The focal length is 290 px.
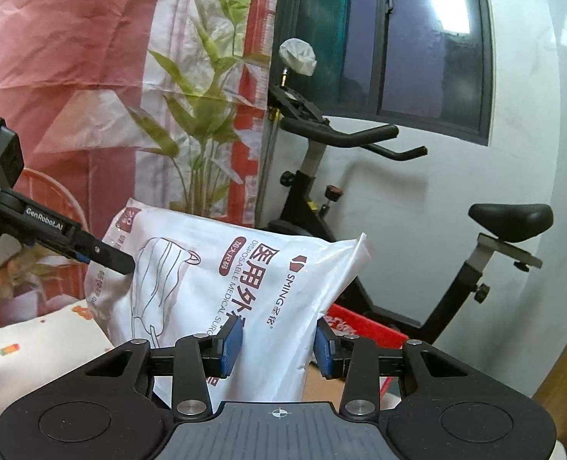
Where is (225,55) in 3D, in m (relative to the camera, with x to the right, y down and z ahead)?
(-0.142, -0.449, 0.620)

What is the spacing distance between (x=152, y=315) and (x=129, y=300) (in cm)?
3.7

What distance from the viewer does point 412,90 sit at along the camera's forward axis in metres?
1.006

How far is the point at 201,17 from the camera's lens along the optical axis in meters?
0.522

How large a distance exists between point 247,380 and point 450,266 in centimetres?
98.0

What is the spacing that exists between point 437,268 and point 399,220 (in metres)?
0.229

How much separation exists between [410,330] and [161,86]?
0.908 m

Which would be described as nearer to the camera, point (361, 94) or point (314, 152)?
point (314, 152)

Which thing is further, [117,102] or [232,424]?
[117,102]

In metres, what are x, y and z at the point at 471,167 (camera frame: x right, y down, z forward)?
(0.642, -0.228, 0.810)

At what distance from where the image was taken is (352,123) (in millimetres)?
1070

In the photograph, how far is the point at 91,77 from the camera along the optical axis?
15.28 inches

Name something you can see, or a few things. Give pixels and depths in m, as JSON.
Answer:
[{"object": "pack", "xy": [252, 287], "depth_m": 0.155}, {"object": "black exercise bike", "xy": [314, 217], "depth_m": 0.894}]

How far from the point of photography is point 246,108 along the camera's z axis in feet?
2.398

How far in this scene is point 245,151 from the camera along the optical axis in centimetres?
78.1

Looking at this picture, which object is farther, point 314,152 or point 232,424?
point 314,152

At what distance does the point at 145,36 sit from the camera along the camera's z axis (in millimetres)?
442

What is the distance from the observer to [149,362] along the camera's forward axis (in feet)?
0.269
